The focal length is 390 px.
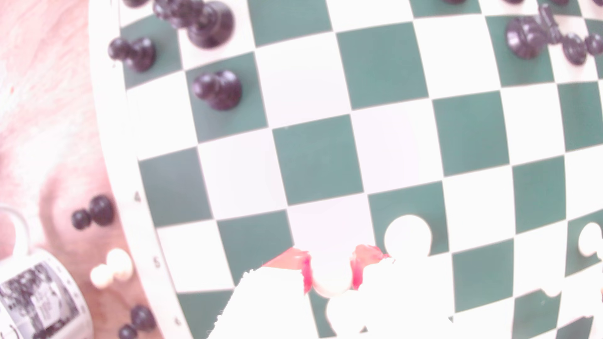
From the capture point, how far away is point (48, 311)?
0.519 ft

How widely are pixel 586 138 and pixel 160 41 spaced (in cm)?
23.6

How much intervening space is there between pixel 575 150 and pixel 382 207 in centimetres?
11.6

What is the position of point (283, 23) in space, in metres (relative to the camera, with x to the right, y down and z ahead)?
(-0.015, -0.072, 0.167)

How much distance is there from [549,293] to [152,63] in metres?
0.243

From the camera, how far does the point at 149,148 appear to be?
0.182 meters

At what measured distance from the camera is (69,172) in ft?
0.622

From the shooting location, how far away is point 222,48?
0.171 meters

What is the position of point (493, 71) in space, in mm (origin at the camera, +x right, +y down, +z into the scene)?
(85, -52, 163)

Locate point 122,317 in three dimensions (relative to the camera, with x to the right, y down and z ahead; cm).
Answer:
(-12.4, 9.0, 20.3)

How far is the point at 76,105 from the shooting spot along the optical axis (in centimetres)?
18.2

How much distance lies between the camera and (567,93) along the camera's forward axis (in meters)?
0.161

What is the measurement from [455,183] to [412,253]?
3.9 centimetres

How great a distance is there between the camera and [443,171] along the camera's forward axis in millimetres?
174

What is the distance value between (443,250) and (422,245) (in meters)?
0.019

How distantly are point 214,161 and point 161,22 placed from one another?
8.0 centimetres

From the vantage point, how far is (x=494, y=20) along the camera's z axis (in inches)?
6.22

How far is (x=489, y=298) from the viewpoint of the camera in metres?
0.183
